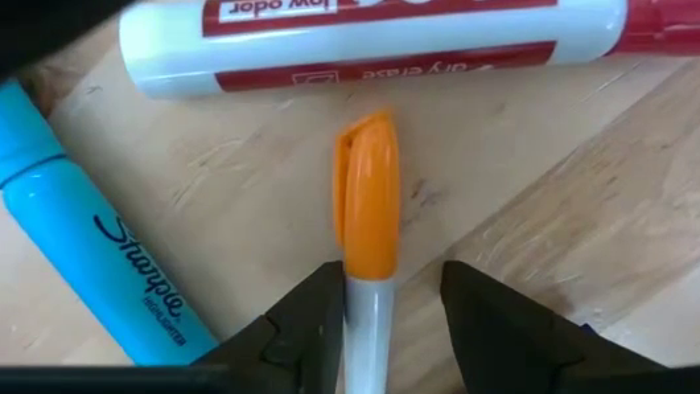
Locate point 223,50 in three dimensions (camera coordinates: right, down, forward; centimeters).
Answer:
(-2.4, -2.8, 8.4)

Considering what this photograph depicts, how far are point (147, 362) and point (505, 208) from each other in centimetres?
9.2

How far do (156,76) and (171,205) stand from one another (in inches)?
1.26

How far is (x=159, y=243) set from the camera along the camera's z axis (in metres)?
0.11

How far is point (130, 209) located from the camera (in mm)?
105

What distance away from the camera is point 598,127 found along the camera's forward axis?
9.6cm

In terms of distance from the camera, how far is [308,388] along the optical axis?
0.207 feet

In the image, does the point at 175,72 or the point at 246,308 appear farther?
the point at 246,308

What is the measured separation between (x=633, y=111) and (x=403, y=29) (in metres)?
0.06

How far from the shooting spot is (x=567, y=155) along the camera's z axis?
98 mm

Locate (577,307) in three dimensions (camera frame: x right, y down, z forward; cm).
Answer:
(5.9, 2.9, 10.8)

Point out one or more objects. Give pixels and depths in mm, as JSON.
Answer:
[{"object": "worktop", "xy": [621, 230], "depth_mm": 102}, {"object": "orange-capped marker", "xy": [367, 230], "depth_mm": 90}]

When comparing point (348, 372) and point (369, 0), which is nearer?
point (369, 0)

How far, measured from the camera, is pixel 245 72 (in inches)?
3.40

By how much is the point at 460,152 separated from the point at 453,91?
0.01 m

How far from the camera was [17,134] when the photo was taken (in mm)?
92

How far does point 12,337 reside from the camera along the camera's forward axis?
0.12 metres
